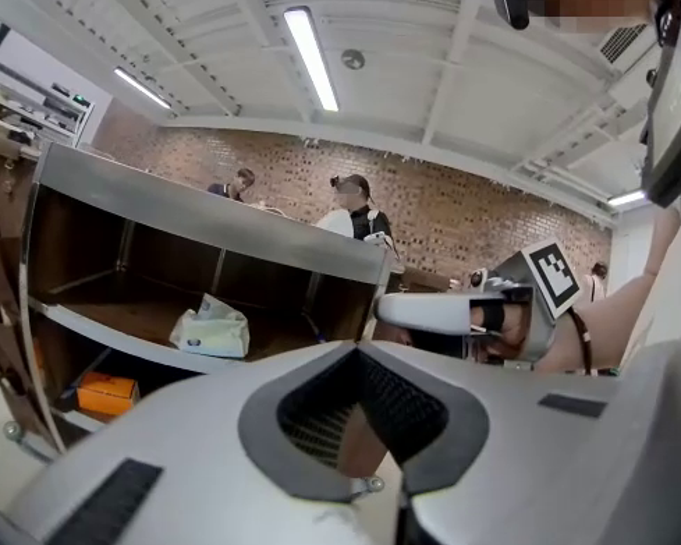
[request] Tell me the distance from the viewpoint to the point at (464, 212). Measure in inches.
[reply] I'd say 92.0 in.
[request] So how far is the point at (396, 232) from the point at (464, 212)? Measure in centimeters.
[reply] Somewhere around 92.3 cm.
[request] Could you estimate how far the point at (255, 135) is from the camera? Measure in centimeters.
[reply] Around 262.6 cm.
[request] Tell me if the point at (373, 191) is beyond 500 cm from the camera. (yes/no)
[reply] no
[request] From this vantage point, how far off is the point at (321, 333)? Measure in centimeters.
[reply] It's 64.1 cm away.
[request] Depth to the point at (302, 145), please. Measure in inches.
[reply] It's roughly 100.4 in from the lens.
